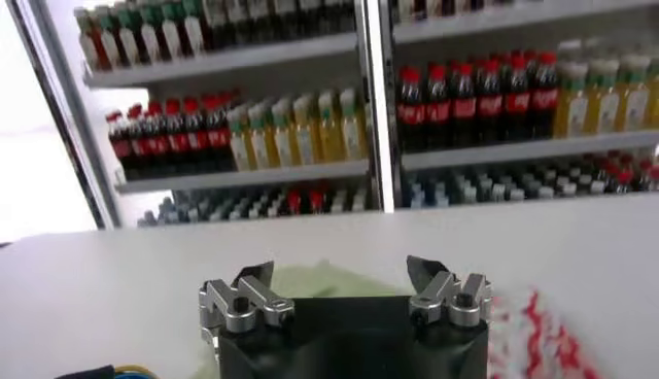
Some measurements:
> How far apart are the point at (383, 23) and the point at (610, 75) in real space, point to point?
Around 491 millimeters.
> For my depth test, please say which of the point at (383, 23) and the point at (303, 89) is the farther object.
The point at (303, 89).
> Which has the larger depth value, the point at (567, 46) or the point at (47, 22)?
The point at (47, 22).
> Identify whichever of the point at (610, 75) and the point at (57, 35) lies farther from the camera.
The point at (57, 35).
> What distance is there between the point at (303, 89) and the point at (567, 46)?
Around 709 millimeters.
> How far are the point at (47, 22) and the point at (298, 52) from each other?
Around 1606 millimeters.
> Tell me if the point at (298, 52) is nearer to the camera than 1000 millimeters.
Yes.
